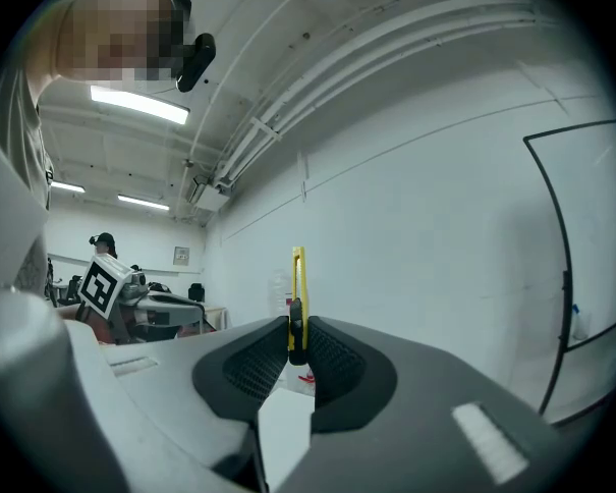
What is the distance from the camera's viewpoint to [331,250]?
4.053 ft

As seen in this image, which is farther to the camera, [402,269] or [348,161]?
[348,161]

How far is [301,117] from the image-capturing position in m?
1.193

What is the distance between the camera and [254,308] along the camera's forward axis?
192.2 centimetres

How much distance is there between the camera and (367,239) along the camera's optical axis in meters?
1.042

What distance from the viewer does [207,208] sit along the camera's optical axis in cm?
290.6

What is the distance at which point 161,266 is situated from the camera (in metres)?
3.275

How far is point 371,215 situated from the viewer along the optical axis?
1.041m

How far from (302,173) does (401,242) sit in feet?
3.978

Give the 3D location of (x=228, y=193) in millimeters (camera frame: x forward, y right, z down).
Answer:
(2639, -1514, -1018)

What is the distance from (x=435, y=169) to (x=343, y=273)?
0.950m

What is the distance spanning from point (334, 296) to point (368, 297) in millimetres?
269

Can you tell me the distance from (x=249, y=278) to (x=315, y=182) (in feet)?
5.026

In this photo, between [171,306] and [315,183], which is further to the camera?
[315,183]

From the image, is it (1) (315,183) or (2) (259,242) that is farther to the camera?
(2) (259,242)

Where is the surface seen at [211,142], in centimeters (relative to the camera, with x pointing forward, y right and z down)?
(205.8, -166.0, -179.7)

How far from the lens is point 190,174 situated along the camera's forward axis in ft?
7.635

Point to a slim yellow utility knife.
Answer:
[297, 290]
